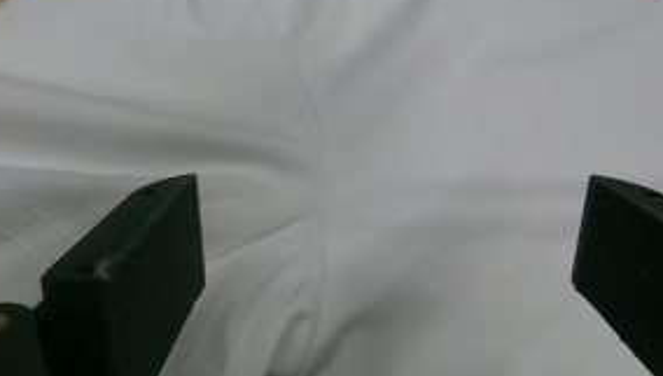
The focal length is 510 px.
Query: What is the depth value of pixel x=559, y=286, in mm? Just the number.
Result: 147
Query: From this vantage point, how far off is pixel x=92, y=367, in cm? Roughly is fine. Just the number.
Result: 6
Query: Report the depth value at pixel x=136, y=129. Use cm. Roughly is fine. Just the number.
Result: 13
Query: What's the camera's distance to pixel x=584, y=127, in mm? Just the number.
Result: 174
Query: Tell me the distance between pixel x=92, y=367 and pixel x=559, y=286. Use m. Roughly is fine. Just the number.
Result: 0.13
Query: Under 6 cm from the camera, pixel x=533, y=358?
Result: No
